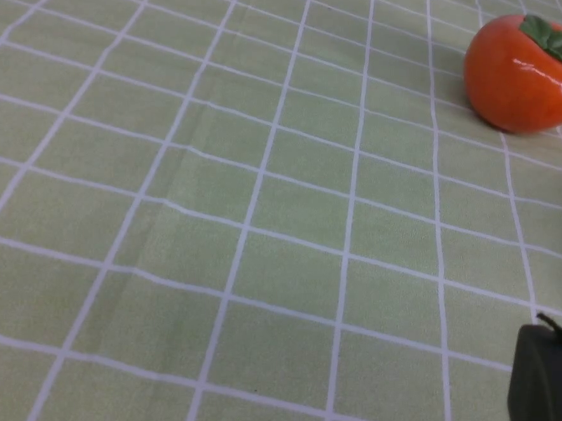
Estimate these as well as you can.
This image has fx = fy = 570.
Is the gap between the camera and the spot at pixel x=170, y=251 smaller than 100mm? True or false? false
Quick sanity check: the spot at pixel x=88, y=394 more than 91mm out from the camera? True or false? true
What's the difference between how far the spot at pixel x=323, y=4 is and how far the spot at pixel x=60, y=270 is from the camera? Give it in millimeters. 196mm
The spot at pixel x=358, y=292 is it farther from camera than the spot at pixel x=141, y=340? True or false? true
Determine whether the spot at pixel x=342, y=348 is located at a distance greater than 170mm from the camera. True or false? true
